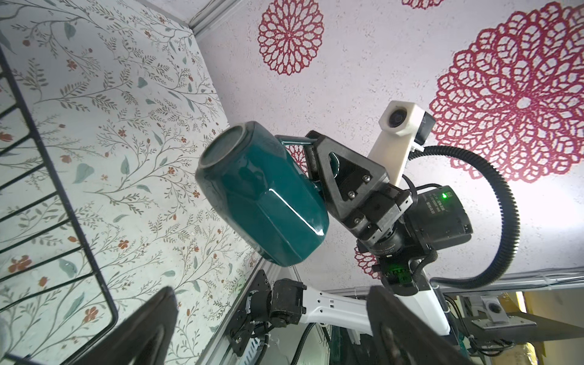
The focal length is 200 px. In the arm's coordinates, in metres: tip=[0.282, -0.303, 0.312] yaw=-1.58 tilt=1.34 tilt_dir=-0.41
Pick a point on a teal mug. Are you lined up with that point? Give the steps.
Teal mug: at (256, 188)
Spot straight below the gripper: (24, 325)
Offset right in the picture ~ 0.004 m
Offset up in the picture ~ 0.066 m
Picture right, in the arm's axes = (cos(yaw), sin(yaw)) = (cos(-1.58), sin(-1.58)) = (-0.009, -1.000)
Picture up, in the arm's axes = (-sin(yaw), cos(yaw)) = (1.000, -0.009)
Move = offset right * picture right + offset up * picture up = 0.004 * (-0.009, -1.000) + 0.066 * (1.000, -0.009) = (0.066, -0.005) m
Target = tip + move = (0.282, -0.303) + (0.066, -0.005) = (0.348, -0.308) m
Distance to move = sqrt(0.066**2 + (-0.005)**2) = 0.066 m
Lined up (within 0.02 m)? 0.066 >= 0.02, so no
